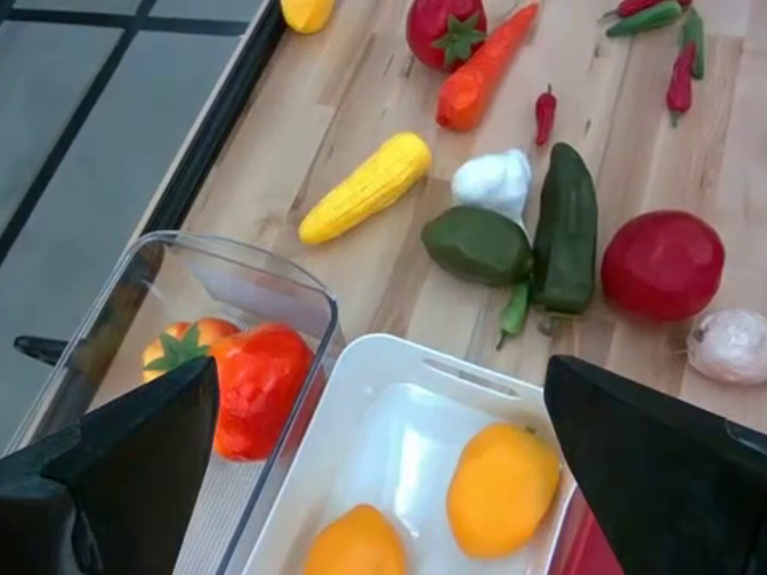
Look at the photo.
**Before the grasp: does the yellow squash at pixel (395,168) fit within a 2 cm grip aperture? (yes/no)**
No

**How long do you think the yellow squash at pixel (395,168) is? Round it.**
About 12 cm.

**Camera distance of the white garlic at pixel (735,356)? Round it.**
The depth is 29 cm.

